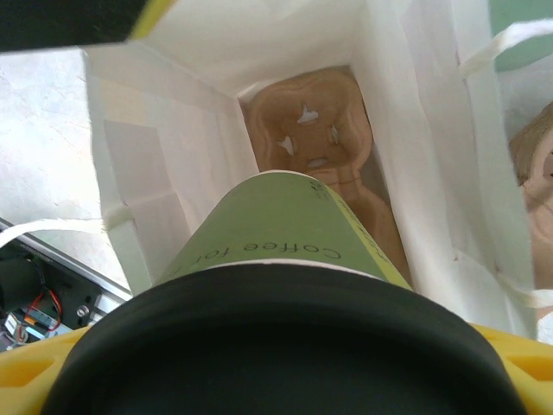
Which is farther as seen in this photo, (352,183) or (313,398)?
(352,183)

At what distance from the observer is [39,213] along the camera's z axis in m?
0.432

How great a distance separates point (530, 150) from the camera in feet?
0.822

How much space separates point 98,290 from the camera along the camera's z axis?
424 millimetres

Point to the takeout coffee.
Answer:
(276, 229)

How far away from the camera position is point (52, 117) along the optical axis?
0.409 m

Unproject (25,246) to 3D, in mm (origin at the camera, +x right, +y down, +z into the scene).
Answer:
(-321, 50, 437)

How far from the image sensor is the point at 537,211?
249mm

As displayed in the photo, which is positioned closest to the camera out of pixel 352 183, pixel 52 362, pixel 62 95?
pixel 52 362

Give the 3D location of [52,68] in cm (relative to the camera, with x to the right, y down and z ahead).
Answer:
(-26.2, -16.7, 40.1)

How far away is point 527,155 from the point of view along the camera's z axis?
0.252 m

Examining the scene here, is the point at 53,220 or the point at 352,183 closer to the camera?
the point at 352,183

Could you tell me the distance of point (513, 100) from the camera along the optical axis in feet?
1.043

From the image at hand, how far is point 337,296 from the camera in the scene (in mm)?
52

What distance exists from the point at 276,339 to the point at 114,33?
0.082 m

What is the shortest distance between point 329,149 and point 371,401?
0.911ft

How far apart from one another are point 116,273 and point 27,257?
0.394ft

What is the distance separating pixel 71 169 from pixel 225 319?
0.441 m
